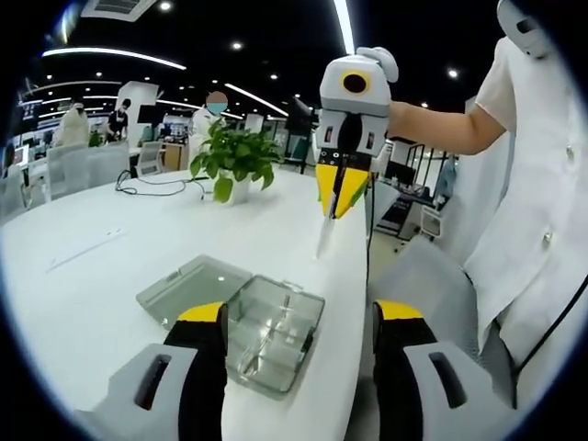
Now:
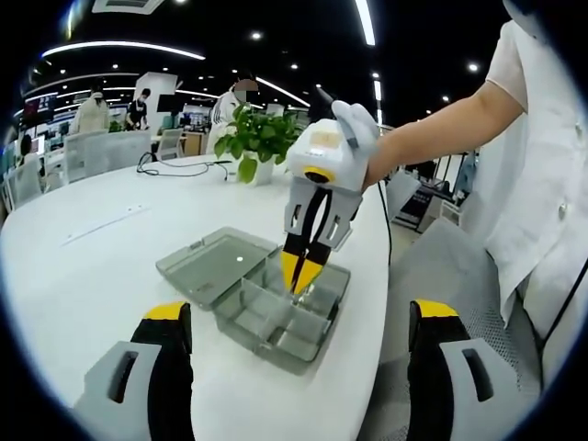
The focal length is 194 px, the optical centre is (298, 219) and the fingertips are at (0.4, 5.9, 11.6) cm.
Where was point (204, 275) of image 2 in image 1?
[182, 307]
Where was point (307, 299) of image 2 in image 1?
[283, 328]
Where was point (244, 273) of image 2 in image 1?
[225, 301]
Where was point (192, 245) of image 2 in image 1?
[169, 276]
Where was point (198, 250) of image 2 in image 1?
[176, 281]
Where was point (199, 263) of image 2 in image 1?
[177, 294]
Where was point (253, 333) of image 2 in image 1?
[231, 366]
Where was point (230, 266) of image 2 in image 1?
[207, 298]
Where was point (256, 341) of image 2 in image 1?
[235, 373]
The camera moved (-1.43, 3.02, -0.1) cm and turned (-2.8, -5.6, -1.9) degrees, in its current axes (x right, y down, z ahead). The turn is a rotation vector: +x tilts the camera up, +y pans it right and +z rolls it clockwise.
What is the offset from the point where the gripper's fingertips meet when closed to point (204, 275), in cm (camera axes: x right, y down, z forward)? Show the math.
Match in image 1: (182, 307)
Lens distortion: too large to triangulate
Depth ≈ 22.9 cm
Right of the camera ≈ -12.5 cm
Down from the camera ≈ 7.4 cm
Offset = (right, down, depth) - fingertips = (-12.5, 7.4, 22.9) - (0.4, 5.9, 11.6) = (-12.9, 1.5, 11.3) cm
Between the fingers? no
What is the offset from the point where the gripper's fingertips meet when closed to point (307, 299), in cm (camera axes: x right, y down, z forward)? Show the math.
Match in image 1: (283, 328)
Lens distortion: too large to triangulate
Depth ≈ 26.0 cm
Right of the camera ≈ 1.3 cm
Down from the camera ≈ 11.5 cm
Offset = (right, down, depth) - fingertips = (1.3, 11.5, 26.0) - (0.4, 5.9, 11.6) = (0.9, 5.6, 14.4) cm
Between the fingers? no
